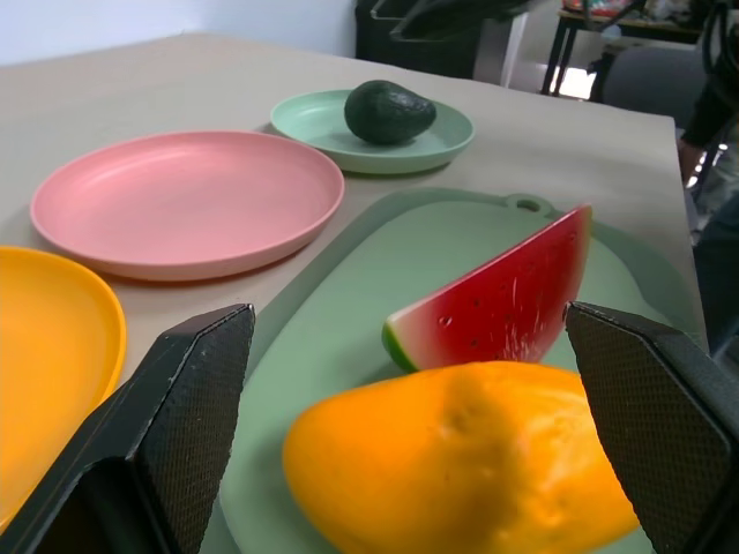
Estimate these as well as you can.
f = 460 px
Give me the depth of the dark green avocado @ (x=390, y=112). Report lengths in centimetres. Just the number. 38.9
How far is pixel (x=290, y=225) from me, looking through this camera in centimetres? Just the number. 29.2
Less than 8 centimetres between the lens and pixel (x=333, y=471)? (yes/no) no
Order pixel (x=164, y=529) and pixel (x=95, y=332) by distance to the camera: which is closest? pixel (x=164, y=529)
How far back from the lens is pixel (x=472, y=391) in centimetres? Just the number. 12.4
